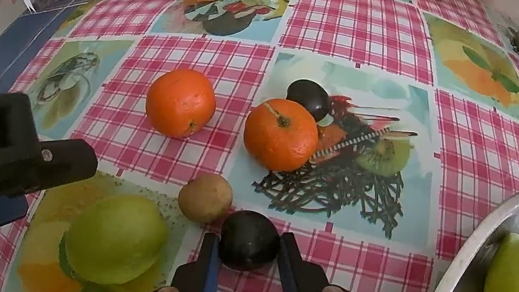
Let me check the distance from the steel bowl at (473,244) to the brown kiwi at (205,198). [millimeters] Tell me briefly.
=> Somewhere around 124 millimeters.
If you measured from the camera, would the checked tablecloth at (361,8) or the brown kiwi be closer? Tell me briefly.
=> the brown kiwi
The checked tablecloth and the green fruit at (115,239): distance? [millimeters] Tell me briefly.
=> ~265 millimeters
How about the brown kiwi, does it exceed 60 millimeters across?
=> No.
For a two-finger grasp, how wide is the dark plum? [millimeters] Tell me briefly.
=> Something like 26 millimeters.
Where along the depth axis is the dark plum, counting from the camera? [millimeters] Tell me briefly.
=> 112 millimeters or so.
